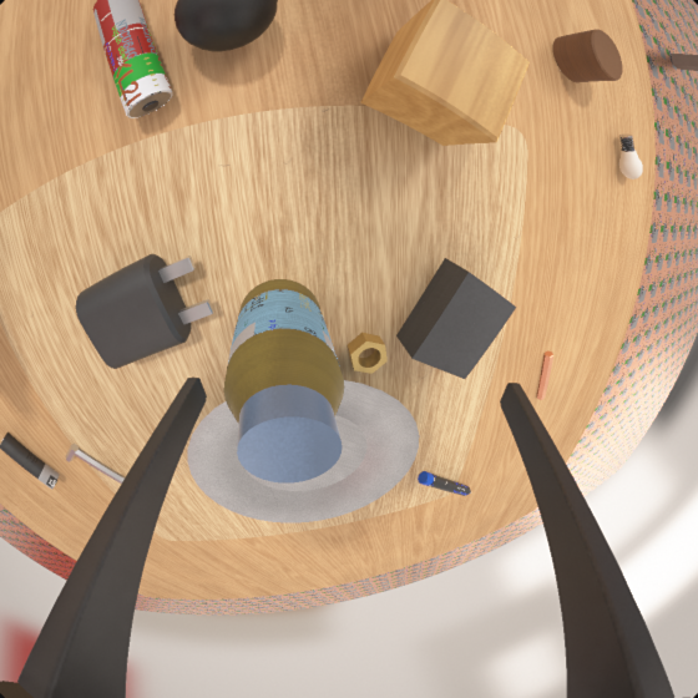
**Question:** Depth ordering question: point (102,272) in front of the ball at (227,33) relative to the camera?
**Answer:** No.

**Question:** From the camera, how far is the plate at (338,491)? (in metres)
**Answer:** 0.24 m.

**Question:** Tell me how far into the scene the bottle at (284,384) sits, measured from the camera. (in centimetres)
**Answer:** 8 cm.

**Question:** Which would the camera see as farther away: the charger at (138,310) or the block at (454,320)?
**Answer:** The block.

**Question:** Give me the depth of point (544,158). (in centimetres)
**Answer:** 13 cm.

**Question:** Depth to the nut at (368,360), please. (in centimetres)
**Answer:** 17 cm.

